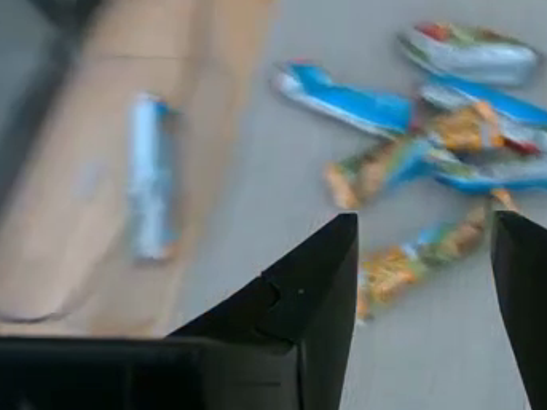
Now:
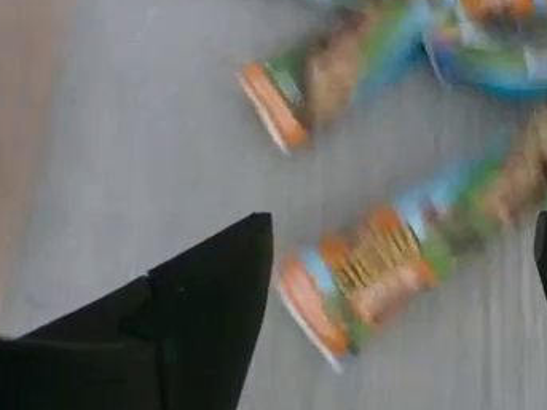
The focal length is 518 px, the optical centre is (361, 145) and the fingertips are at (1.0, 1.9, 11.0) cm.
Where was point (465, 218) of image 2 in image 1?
[436, 250]
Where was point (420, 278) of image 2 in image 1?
[409, 279]
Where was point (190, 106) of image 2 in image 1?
[296, 184]
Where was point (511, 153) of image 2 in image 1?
[462, 221]
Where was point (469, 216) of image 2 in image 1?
[438, 249]
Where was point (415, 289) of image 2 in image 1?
[407, 286]
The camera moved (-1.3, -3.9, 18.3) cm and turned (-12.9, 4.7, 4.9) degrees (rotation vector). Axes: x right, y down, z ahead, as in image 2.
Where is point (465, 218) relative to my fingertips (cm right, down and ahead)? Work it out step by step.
Same point in image 1: (436, 250)
Lens distortion: small
Corrected for the turn = (436, 250) rotated by (12.9, -4.7, -4.9) degrees = (395, 127)
Shift in y = 127 - 218 = -91 px
Pixels from centre = 127 - 145 = -18 px
Depth = (focal length * move down - pixels from centre * move ahead) / shift = (518 * (-3.9) - (-18) * 18.3) / (-91) = (-2020.2 - (-329.4)) / (-91) = -1690.8 / (-91) = 18.6 cm
Right of the camera = (x - centre x) * depth / focal length = (465 - 361) * 18.6 / 518 = 3.7 cm
Down from the camera = (y - centre y) * depth / focal length = (218 - 145) * 18.6 / 518 = 2.6 cm
From the fingertips = (right, down, depth) - fingertips = (3.7, 2.6, 18.6) - (1.0, 1.9, 11.0) = (2.7, 0.7, 7.6) cm
Between the fingers? no
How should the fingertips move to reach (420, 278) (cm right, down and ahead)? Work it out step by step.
Same point in image 1: (409, 279)
Lens distortion: small
Corrected for the turn = (409, 279) rotated by (12.9, -4.7, -4.9) degrees = (371, 157)
Shift in y = 157 - 278 = -121 px
Pixels from centre = 157 - 145 = 12 px
Depth = (focal length * move down - pixels from centre * move ahead) / shift = (518 * (-3.9) - 12 * 18.3) / (-121) = (-2020.2 - 219.6) / (-121) = -2239.8 / (-121) = 18.5 cm
Right of the camera = (x - centre x) * depth / focal length = (420 - 361) * 18.5 / 518 = 2.1 cm
Down from the camera = (y - centre y) * depth / focal length = (278 - 145) * 18.5 / 518 = 4.8 cm
From the fingertips = (right, down, depth) - fingertips = (2.1, 4.8, 18.5) - (1.0, 1.9, 11.0) = (1.1, 2.9, 7.5) cm
Between the fingers? no
